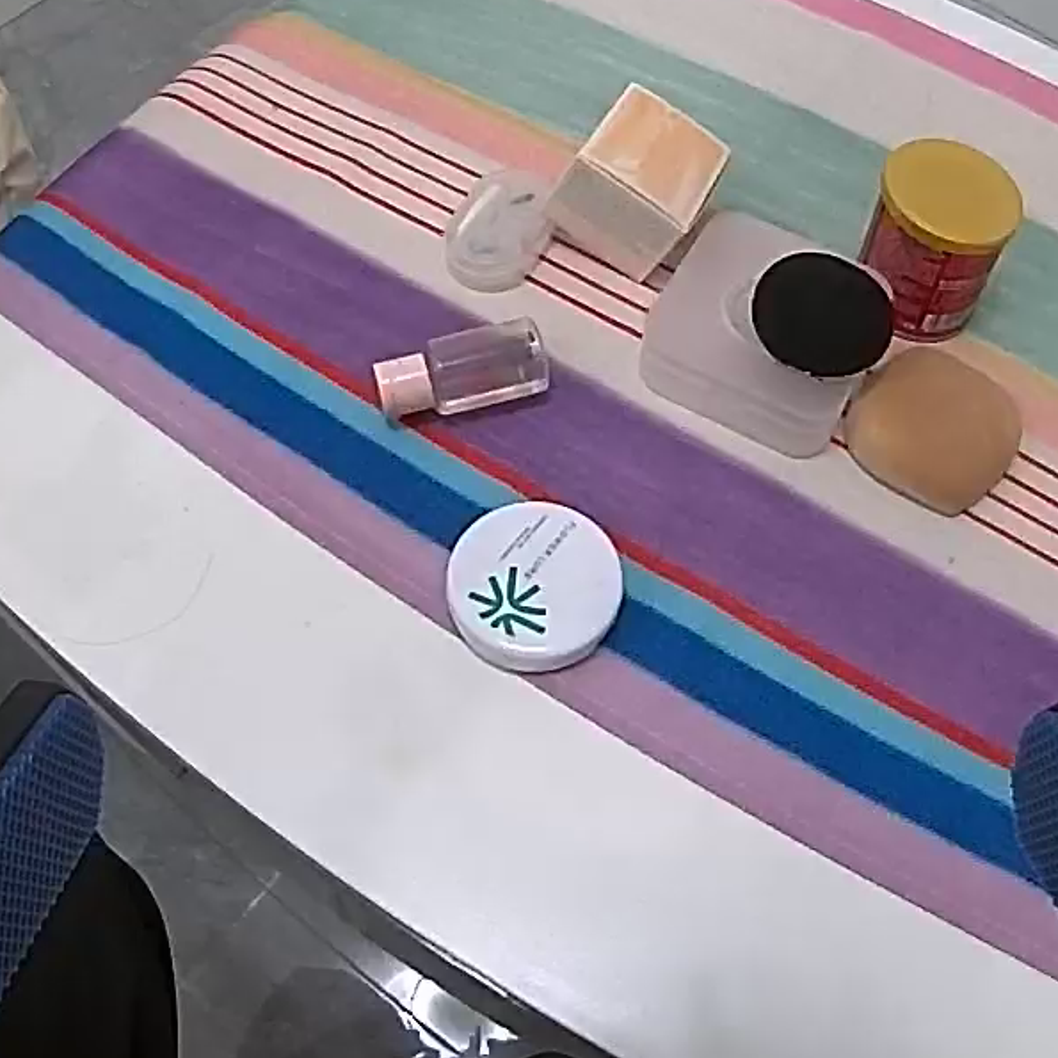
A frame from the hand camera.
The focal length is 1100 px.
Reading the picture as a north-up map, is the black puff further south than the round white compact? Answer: no
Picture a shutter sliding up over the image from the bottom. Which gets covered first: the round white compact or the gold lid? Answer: the round white compact
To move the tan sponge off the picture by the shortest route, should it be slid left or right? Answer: right
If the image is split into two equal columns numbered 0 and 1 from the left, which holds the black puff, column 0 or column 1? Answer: column 1
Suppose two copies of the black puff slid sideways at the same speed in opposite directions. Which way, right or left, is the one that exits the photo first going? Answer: right
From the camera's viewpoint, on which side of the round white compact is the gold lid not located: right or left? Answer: left
